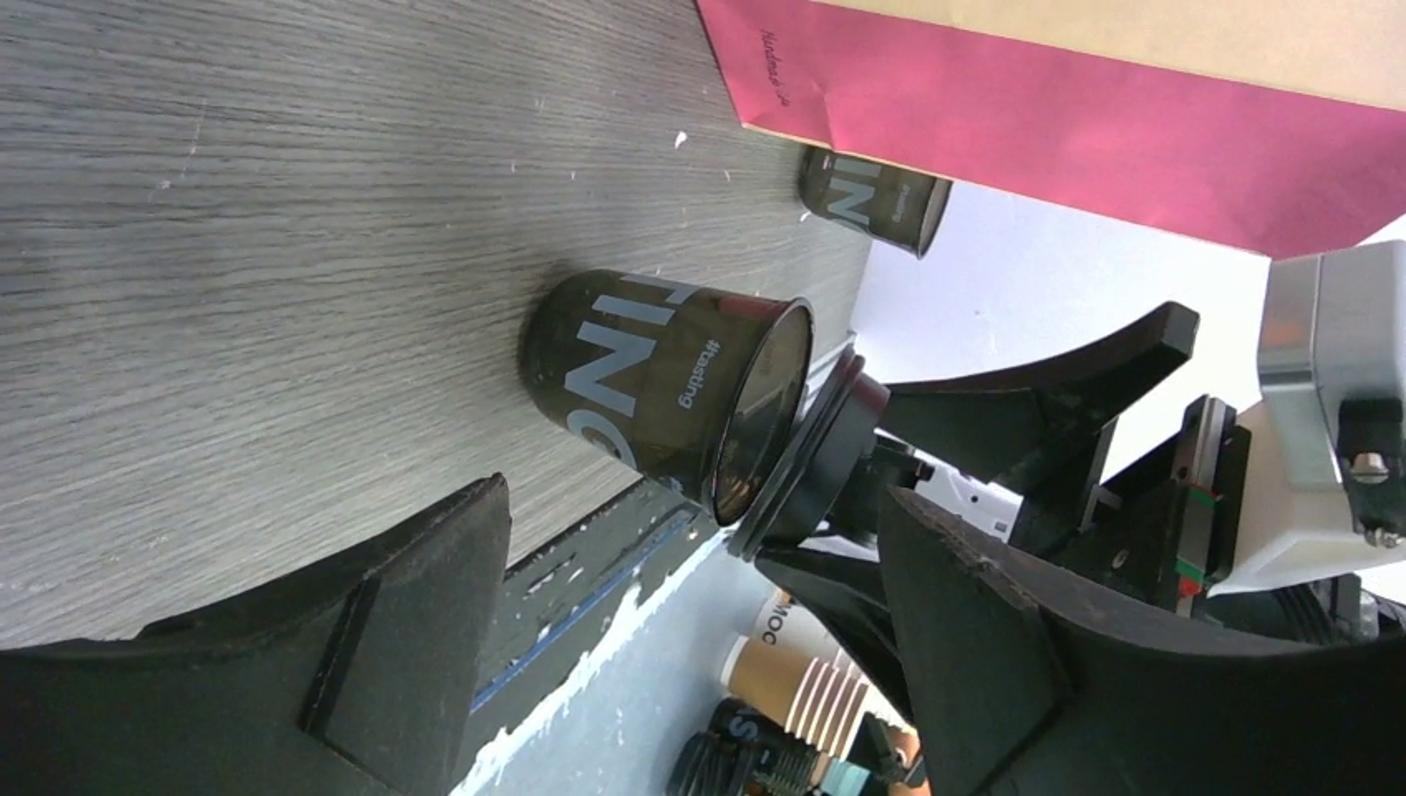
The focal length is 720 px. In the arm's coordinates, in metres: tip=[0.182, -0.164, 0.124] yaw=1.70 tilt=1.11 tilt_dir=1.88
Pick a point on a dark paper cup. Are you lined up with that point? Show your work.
Dark paper cup: pixel (665, 364)
Spot straight below the gripper: (307, 343)
Offset right in the image ≈ 0.075 m
Offset up in the image ≈ -0.036 m
Image right, in the arm's axes = (cos(yaw), sin(yaw)) = (cos(1.70), sin(1.70)) = (-0.129, 0.992)
Image up, in the arm's axes = (-sin(yaw), cos(yaw)) = (-0.992, -0.129)
Move = offset right · image right + offset up · image up = 0.075 · (-0.129, 0.992) + (-0.036) · (-0.992, -0.129) = (0.026, 0.079) m
Goal = tip + move = (0.182, -0.164) + (0.026, 0.079) = (0.208, -0.085) m
Distance to move = √(0.026² + 0.079²) = 0.083 m
Lined up (within 0.02 m)? 0.083 ≥ 0.02, so no
